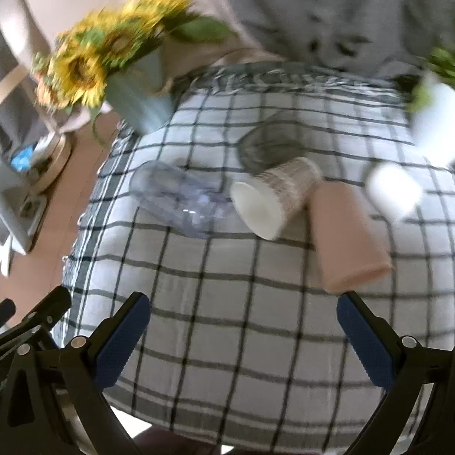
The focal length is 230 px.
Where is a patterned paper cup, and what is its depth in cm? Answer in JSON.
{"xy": [267, 199], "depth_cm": 22.1}
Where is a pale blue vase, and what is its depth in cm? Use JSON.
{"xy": [135, 92], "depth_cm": 30.1}
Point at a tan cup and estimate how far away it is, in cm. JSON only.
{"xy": [352, 258], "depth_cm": 18.9}
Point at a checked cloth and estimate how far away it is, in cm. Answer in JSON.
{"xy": [243, 356], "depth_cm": 22.4}
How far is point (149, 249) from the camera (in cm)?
29.4
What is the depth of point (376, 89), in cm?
36.1
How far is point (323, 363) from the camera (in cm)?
20.8
